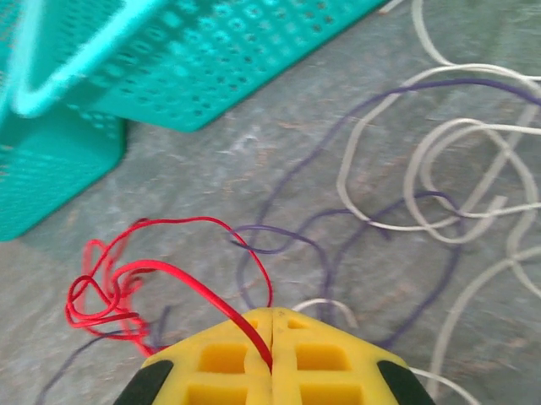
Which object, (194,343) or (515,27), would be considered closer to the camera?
(194,343)

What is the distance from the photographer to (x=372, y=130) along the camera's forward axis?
0.593 feet

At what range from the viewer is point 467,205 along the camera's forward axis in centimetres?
14.5

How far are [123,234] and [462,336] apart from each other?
0.238 meters

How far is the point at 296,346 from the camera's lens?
7.0 cm

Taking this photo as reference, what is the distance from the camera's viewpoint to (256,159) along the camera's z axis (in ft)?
0.713

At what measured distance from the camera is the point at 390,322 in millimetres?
145

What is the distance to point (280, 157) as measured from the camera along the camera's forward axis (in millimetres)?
208

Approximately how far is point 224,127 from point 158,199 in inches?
3.01

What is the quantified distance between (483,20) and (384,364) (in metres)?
0.184

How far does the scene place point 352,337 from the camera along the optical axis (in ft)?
0.241

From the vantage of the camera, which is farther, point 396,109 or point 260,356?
point 396,109

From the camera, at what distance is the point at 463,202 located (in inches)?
5.74

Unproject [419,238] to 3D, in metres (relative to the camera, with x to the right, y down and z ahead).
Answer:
(0.067, 0.018, 0.150)

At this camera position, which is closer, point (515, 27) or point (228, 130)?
point (515, 27)

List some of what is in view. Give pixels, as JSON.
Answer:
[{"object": "red cable", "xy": [144, 268]}, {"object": "dark purplish thin cable", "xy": [336, 212]}]

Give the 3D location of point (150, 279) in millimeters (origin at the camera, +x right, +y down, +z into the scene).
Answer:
(-88, 57, 234)

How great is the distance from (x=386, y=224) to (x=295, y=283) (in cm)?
5.6
